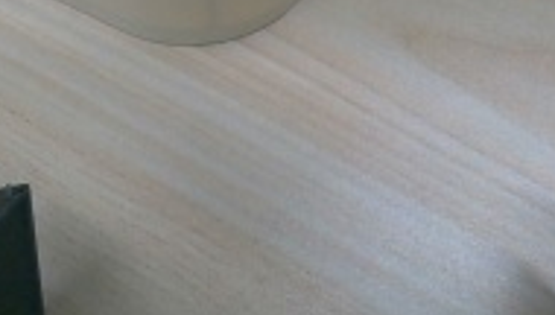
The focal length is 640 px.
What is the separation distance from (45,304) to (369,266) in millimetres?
53

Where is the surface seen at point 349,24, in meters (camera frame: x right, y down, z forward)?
(0.014, -0.027, 0.131)

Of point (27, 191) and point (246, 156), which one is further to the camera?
point (246, 156)

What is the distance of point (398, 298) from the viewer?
10.2cm

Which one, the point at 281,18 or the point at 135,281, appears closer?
the point at 135,281

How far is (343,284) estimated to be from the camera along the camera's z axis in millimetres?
103

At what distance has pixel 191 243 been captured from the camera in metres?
0.106

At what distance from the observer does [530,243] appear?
10.8 cm

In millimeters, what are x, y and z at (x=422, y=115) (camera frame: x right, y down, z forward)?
(27, -8, 121)

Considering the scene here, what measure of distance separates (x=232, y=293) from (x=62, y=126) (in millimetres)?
45

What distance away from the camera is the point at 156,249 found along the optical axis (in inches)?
4.14

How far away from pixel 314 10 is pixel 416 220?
0.050 metres

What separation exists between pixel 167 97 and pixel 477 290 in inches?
2.55

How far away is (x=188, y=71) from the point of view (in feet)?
0.407

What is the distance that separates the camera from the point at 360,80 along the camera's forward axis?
0.408 ft

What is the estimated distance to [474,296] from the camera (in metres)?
0.103

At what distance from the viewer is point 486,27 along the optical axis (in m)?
0.132

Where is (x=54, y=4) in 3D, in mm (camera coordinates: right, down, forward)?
(-47, -32, 131)

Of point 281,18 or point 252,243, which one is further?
point 281,18

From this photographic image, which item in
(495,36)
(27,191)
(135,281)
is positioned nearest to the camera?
(27,191)

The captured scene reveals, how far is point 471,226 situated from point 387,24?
0.046 metres

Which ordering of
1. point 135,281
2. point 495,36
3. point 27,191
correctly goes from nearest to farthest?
point 27,191
point 135,281
point 495,36

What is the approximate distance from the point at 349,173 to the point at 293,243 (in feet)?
0.055
